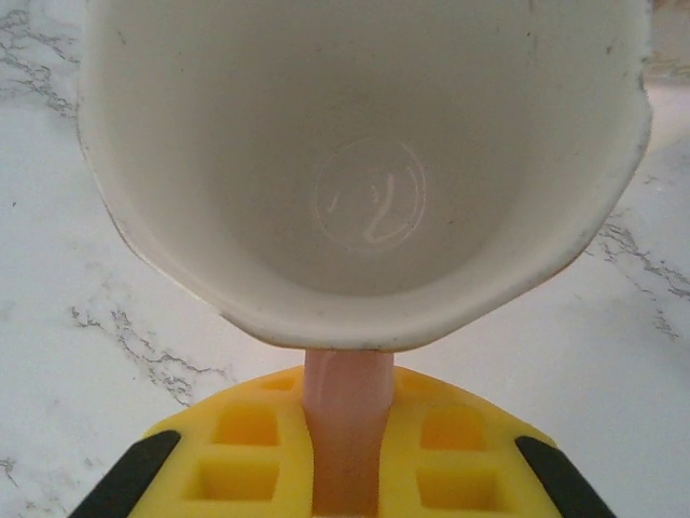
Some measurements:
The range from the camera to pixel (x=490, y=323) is 16 cm.
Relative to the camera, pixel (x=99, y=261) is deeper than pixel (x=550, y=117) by 11 cm.
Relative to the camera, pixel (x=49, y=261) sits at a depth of 18 cm.
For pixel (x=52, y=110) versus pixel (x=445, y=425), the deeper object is pixel (x=52, y=110).
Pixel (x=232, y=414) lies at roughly 7 cm from the camera.
